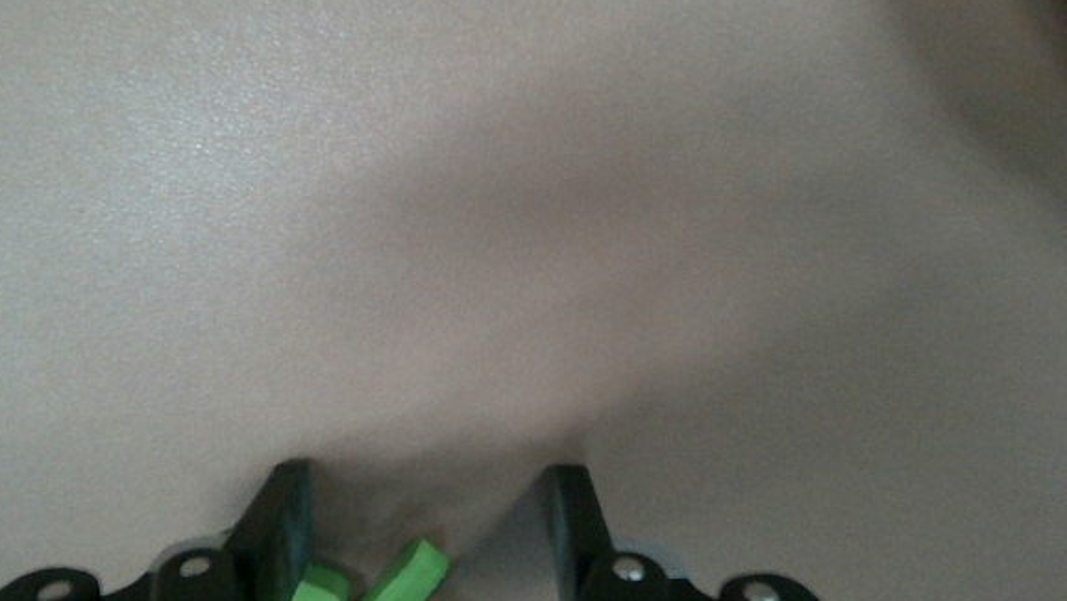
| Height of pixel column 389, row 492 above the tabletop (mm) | 0 |
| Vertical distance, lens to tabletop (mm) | 146 |
